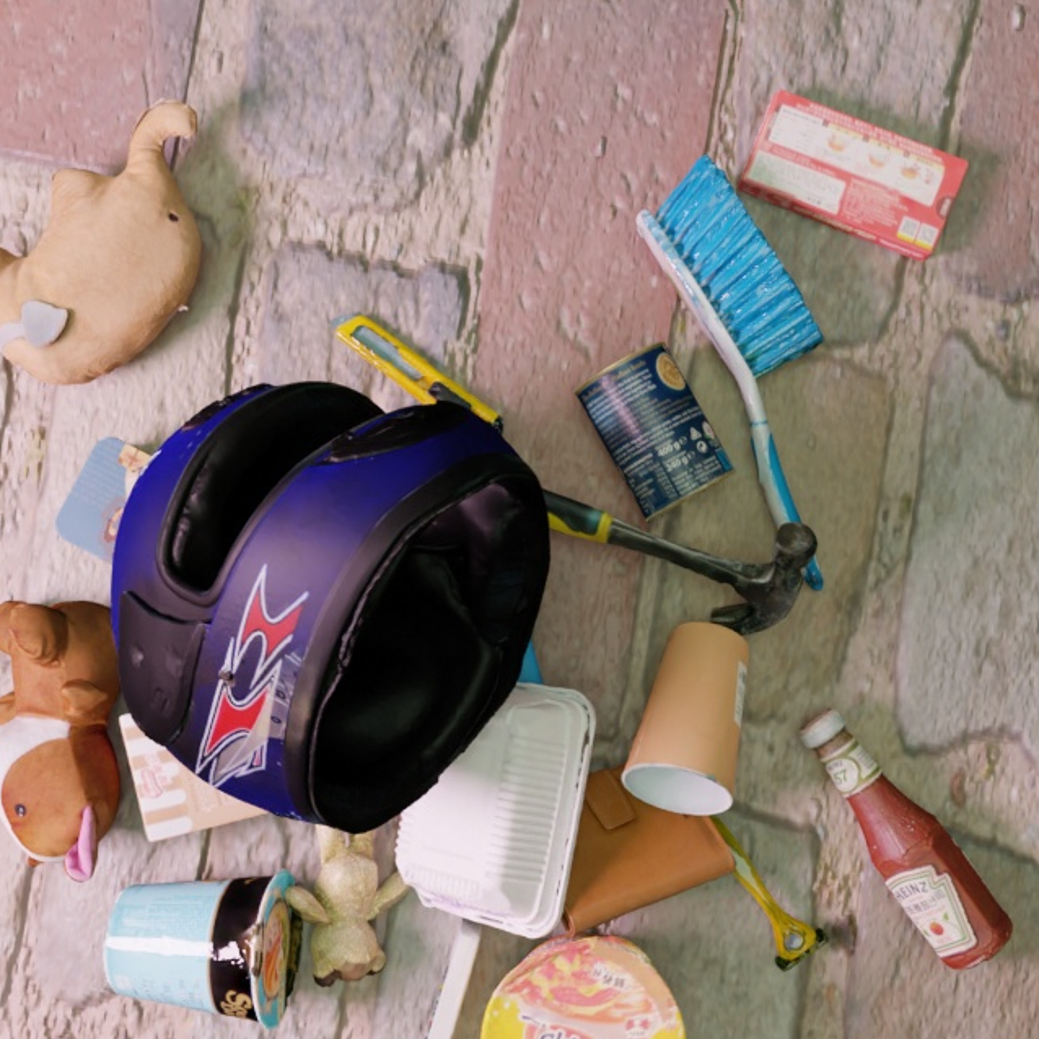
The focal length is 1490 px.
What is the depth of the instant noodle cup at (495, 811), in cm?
105.1
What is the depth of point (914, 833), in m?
1.050
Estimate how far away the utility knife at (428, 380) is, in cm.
112.1
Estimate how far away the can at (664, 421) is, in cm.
108.6
